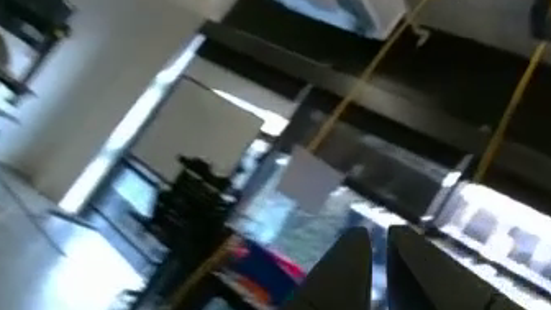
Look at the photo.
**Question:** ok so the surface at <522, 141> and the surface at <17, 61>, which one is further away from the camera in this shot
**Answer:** the surface at <17, 61>

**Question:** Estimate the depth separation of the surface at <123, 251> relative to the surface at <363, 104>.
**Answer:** 0.59 m

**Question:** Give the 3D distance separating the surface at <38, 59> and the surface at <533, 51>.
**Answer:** 3.38 m

